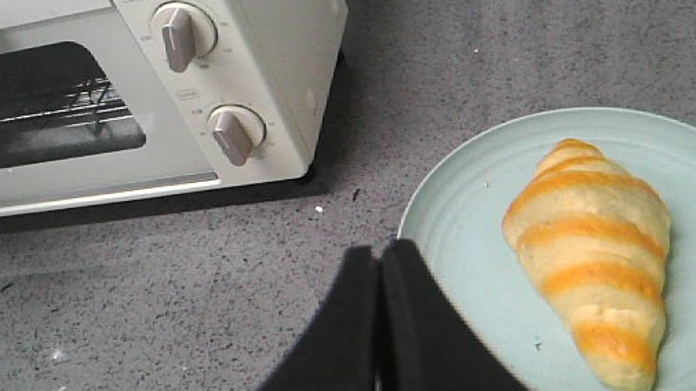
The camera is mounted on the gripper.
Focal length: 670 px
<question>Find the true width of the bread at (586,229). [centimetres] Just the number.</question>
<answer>7.7</answer>
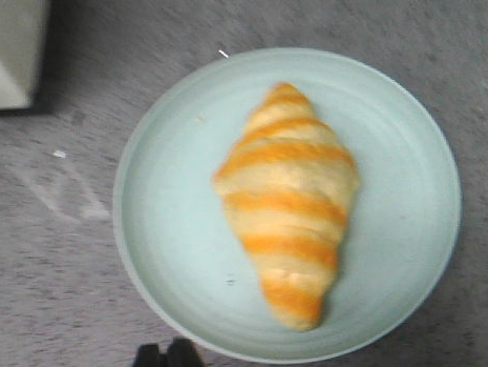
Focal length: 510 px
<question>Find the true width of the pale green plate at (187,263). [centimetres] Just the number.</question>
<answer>20.3</answer>
